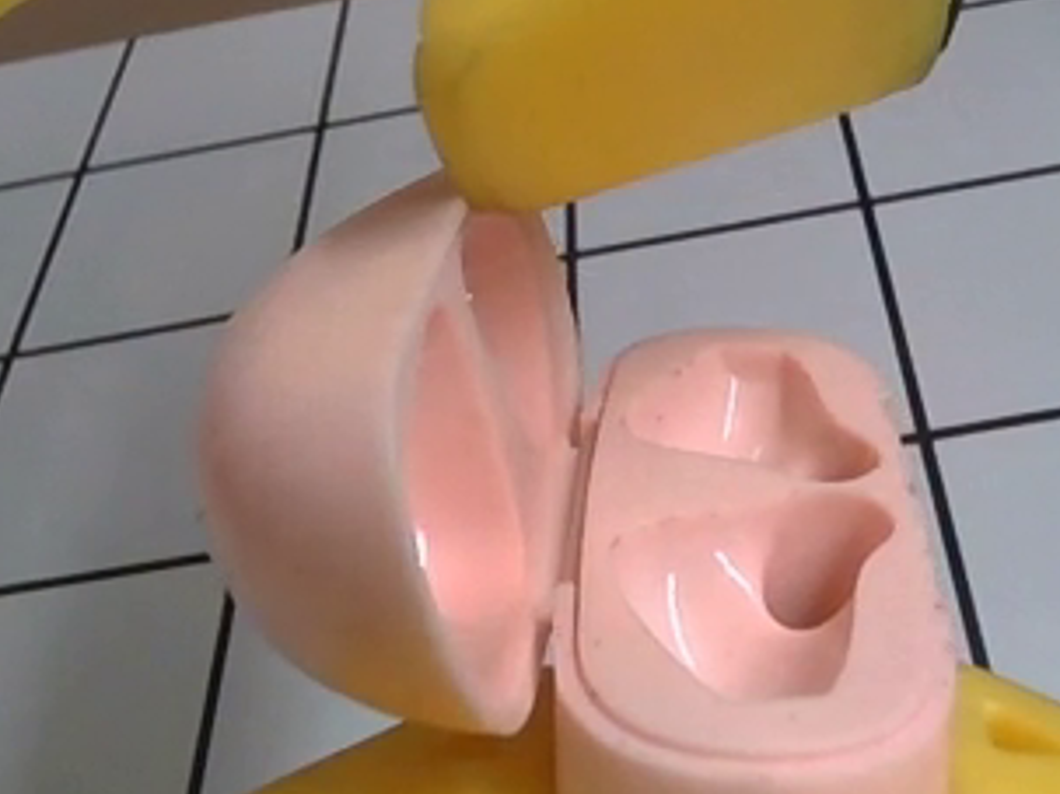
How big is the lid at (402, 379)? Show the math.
True size: about 2.9 cm
Opposite edges: (343, 689), (441, 177)
Apparent size = sqrt((441 - 343)^2 + (689 - 177)^2) = 521 px
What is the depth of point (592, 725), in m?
0.06
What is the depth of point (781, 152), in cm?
48.8
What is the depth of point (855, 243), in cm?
45.0
